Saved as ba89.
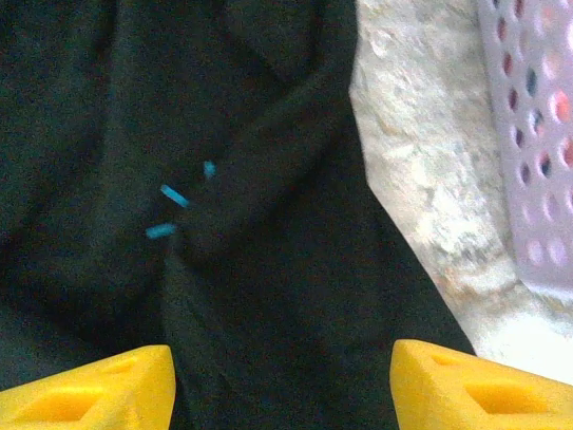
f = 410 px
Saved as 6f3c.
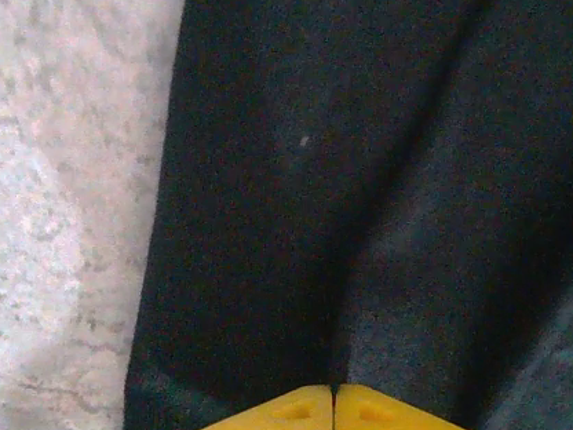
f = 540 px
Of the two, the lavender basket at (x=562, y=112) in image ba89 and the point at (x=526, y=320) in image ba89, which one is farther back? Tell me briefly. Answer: The point at (x=526, y=320) in image ba89.
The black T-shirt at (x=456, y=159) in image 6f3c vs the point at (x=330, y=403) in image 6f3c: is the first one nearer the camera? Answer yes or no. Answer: no
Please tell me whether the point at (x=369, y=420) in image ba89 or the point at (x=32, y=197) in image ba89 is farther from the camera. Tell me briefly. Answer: That would be the point at (x=32, y=197) in image ba89.
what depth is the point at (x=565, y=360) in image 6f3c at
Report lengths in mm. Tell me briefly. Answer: I'd say 128 mm.
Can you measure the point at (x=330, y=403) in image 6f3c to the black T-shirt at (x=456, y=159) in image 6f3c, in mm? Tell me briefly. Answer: I get 52 mm.
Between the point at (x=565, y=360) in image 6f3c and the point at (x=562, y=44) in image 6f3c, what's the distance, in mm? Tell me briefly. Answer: approx 76 mm
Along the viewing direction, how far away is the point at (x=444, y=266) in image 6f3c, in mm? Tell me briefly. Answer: I'd say 111 mm.
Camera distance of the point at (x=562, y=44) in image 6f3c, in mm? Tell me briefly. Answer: Roughly 102 mm.
